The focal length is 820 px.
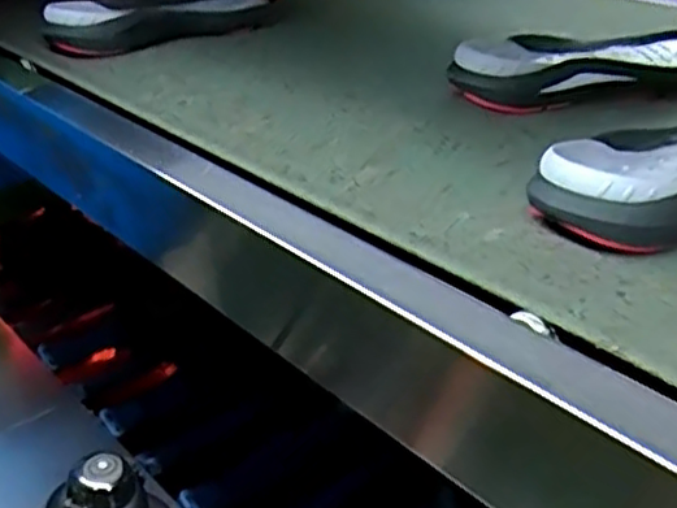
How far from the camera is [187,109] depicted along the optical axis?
0.726 metres

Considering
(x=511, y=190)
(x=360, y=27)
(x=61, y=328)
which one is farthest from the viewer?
(x=61, y=328)

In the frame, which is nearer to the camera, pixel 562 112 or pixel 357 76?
pixel 562 112

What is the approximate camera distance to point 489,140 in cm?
67.2

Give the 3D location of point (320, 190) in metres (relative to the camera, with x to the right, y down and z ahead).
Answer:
(-0.013, -0.046, 0.596)

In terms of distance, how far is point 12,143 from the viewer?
2.801 feet

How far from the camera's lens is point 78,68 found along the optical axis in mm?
807

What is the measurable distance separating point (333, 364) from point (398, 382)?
2.68 inches

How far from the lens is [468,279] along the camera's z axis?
496 millimetres

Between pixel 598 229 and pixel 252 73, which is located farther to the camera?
pixel 252 73

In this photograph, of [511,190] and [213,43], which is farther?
[213,43]

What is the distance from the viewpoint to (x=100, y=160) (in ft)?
2.212

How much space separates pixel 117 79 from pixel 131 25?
0.275ft

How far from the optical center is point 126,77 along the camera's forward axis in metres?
0.787

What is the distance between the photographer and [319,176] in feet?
2.011

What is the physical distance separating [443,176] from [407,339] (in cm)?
17.5

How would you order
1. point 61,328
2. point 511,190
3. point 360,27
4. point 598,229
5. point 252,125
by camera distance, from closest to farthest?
point 598,229, point 511,190, point 252,125, point 360,27, point 61,328

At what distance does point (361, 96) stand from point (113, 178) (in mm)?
238

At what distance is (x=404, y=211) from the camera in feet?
1.840

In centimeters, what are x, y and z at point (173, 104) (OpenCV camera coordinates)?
(-14.9, -13.4, 73.9)

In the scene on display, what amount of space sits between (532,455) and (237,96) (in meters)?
0.456

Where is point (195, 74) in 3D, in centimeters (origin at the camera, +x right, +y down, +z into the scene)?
(-14.0, -17.5, 80.2)

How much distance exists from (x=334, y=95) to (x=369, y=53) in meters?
0.112
